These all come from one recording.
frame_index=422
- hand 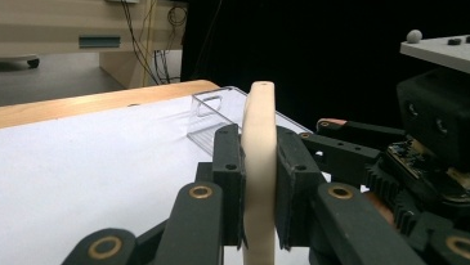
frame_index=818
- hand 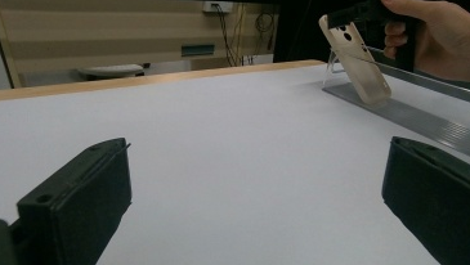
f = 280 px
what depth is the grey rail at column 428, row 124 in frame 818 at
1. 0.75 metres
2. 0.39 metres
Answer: 2
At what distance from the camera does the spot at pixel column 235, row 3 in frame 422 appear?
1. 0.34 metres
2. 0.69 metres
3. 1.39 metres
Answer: 3
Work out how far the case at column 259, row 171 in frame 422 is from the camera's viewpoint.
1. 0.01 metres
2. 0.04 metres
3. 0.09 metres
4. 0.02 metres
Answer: 3
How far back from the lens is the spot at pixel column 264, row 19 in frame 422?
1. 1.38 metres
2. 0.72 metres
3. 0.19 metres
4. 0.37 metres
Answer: 1
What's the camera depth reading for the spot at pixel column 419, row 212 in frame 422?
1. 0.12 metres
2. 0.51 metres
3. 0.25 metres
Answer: 1
